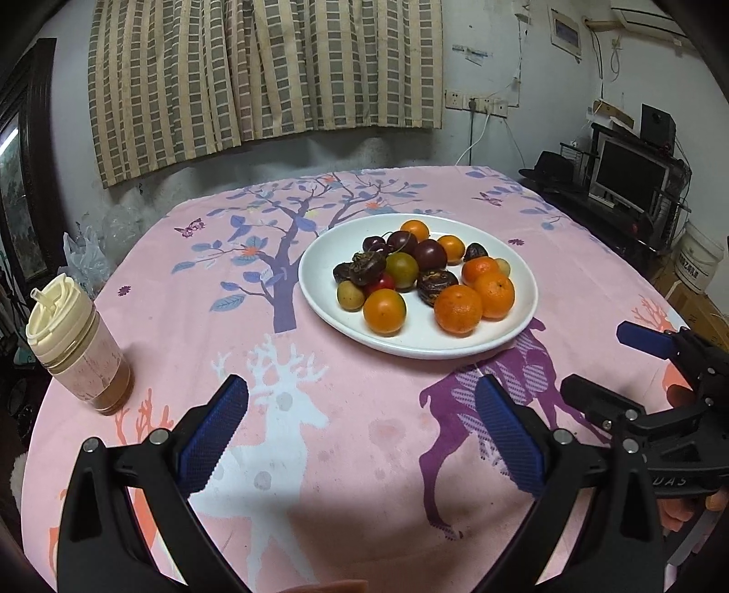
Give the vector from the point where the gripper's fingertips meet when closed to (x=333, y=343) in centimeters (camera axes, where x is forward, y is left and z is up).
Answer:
(11.5, 2.3, -0.3)

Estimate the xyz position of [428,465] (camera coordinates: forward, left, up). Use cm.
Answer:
(16.2, -4.6, -11.1)

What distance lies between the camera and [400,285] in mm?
283

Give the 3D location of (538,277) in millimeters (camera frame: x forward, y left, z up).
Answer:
(313, -232, 30)

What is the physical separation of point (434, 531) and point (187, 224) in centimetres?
60.0

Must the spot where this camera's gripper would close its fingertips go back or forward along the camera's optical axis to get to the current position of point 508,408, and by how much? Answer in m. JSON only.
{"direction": "back", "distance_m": 0.048}

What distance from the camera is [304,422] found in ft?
0.625

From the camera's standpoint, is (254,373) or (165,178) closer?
(254,373)

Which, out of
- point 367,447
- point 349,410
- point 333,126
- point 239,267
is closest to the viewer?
point 367,447

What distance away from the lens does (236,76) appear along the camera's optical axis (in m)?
0.645

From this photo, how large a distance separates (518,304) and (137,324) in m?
0.436

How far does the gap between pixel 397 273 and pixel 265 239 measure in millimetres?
229

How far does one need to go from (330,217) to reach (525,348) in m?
0.353

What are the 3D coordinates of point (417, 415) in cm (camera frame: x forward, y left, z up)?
(19.2, -4.2, -8.5)

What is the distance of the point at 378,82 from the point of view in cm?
75.7

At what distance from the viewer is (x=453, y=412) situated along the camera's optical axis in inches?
7.54

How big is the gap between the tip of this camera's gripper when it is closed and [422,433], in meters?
0.090

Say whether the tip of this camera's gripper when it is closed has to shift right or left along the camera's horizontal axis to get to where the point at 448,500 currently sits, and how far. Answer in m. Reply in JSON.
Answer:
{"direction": "right", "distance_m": 0.057}

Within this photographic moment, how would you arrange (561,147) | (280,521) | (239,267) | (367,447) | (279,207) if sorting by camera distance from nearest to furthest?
(280,521), (367,447), (239,267), (279,207), (561,147)

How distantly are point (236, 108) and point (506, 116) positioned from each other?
117.0cm

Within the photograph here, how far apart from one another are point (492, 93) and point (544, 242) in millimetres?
1054

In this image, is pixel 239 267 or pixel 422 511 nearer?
pixel 422 511

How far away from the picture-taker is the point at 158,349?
238 mm

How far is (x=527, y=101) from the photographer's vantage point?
0.936 m

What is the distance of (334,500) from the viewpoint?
14.5 centimetres

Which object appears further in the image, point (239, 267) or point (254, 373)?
point (239, 267)

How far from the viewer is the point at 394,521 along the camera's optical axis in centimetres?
13.2
